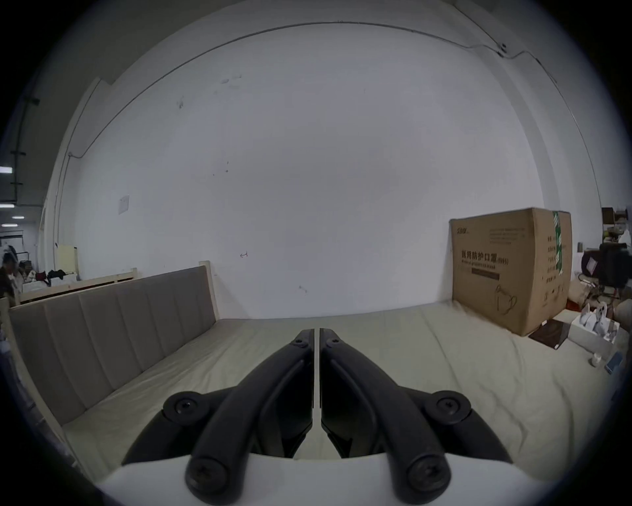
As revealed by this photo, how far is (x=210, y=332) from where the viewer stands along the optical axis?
85.1cm

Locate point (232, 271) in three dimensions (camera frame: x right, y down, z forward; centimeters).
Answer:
(-50.2, 10.9, 105.2)

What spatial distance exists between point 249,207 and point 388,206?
0.79m

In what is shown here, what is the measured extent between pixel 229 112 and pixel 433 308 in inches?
72.40

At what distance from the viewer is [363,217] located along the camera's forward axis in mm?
979

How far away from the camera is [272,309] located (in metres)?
1.05

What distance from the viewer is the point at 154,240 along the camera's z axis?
43.04 inches

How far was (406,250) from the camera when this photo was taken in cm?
97.3

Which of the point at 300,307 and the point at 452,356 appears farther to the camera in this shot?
the point at 300,307

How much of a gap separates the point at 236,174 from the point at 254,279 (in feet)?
2.15

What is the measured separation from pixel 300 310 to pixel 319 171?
0.79m

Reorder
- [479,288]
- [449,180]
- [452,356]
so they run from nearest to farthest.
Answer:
[452,356] → [479,288] → [449,180]

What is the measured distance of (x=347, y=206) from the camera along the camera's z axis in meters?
0.98

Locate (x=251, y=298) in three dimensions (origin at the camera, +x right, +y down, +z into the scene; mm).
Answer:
(-385, 269, 1053)

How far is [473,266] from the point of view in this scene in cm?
75.6

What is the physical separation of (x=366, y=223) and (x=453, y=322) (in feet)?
2.20

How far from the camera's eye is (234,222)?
3.387ft

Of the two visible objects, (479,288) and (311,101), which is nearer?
(479,288)

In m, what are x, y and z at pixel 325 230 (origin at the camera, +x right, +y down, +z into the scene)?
(0.049, -0.124, 0.998)

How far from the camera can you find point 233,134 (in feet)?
3.29

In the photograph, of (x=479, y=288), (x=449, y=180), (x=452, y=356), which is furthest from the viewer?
(x=449, y=180)

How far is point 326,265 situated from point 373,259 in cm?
26.0
